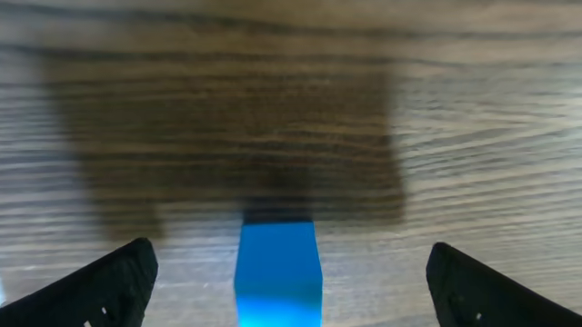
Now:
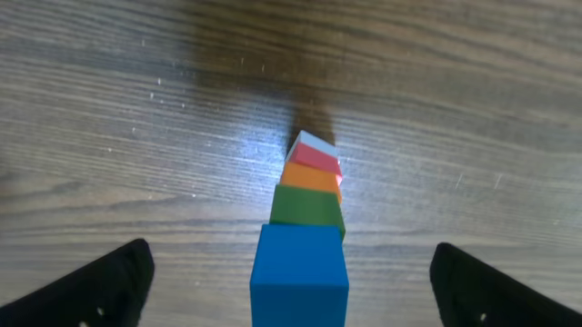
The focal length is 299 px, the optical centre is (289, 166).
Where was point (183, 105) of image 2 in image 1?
out of view
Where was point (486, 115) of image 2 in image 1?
[230, 151]
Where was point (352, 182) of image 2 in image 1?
hidden
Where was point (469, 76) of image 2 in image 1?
[151, 85]
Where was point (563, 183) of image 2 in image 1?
[425, 227]
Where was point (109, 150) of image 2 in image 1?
out of view
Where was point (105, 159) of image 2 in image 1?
out of view
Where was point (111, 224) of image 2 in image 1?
out of view
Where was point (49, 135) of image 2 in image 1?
out of view
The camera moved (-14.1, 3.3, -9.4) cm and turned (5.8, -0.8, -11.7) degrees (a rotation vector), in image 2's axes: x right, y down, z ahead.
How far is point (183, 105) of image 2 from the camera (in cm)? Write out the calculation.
In image 1: out of view, so can't triangulate
Estimated depth ≈ 19.1 cm
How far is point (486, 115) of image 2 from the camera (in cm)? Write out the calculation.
In image 1: (230, 151)
Lens distortion: small
With the camera's turn undone = (230, 151) rotated by (-5.8, 0.8, 11.7) degrees = (236, 170)
Parallax in x = 236 − 486 = -250 px
Pixels from centre = 236 − 289 = -53 px
Depth = (focal length × move right − pixels from centre × move ahead) / parallax = (299 × (-14.1) − (-53) × (-9.4)) / (-250) = (-4215.9 − 498.2) / (-250) = -4714.1 / (-250) = 18.9 cm
